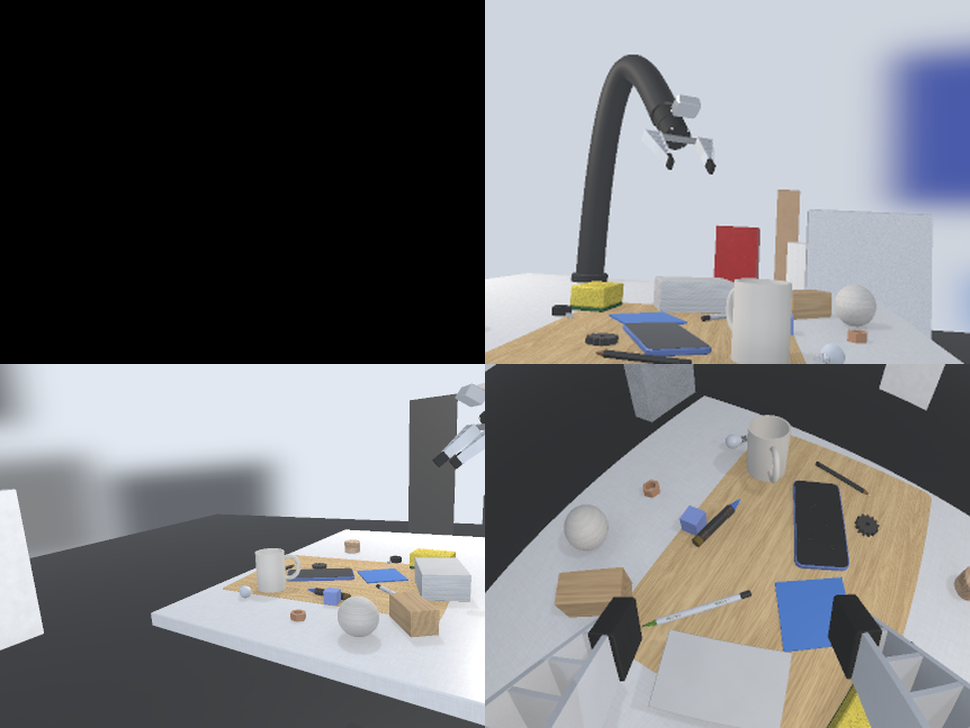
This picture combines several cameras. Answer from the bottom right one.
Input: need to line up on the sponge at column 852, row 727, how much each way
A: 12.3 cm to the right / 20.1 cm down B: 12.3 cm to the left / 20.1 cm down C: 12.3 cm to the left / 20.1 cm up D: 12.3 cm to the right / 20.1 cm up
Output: A: 12.3 cm to the right / 20.1 cm down
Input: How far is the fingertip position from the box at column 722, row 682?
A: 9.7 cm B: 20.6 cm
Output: B: 20.6 cm
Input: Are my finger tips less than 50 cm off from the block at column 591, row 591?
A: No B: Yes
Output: B: Yes
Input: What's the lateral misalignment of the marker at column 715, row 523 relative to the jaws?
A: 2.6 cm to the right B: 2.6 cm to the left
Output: B: 2.6 cm to the left
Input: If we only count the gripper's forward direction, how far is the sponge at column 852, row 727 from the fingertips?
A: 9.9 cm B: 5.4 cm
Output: A: 9.9 cm
